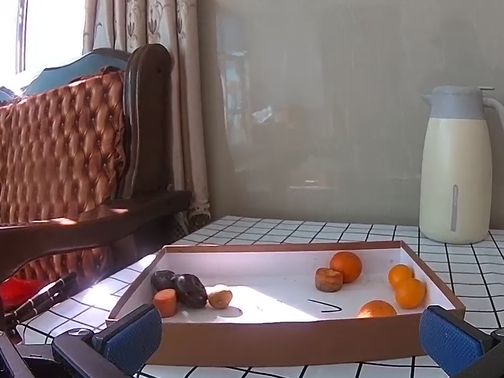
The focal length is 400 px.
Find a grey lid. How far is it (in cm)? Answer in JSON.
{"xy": [448, 100], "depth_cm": 60.5}
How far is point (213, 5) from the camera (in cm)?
82.6
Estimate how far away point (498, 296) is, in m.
0.44
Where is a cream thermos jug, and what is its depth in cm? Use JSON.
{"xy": [454, 214], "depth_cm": 62.3}
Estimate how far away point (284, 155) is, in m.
0.85
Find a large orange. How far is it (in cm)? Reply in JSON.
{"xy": [346, 262], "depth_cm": 49.6}
